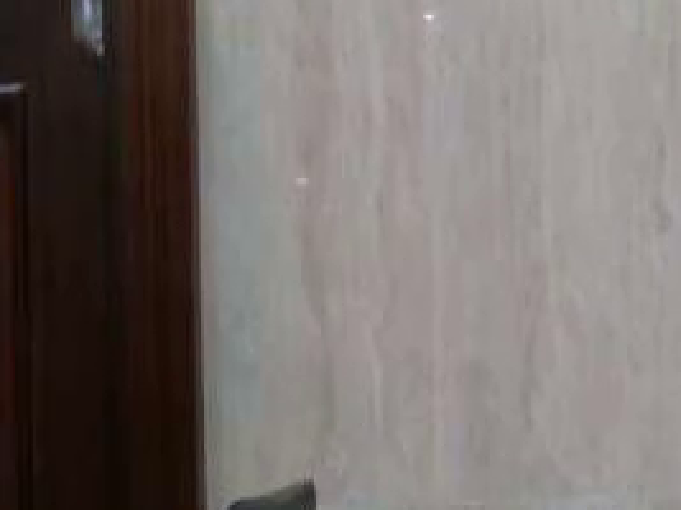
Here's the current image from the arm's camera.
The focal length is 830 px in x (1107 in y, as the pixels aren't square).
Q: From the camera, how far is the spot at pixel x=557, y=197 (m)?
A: 0.627 m
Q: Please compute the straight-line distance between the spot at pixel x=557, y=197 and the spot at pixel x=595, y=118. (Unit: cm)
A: 5.5 cm
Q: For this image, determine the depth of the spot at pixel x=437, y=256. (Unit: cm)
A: 64.0 cm
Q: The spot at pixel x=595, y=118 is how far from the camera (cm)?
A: 62.3 cm
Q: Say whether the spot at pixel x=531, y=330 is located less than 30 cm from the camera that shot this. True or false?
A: false
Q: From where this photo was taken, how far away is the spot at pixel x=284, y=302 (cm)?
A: 65.7 cm
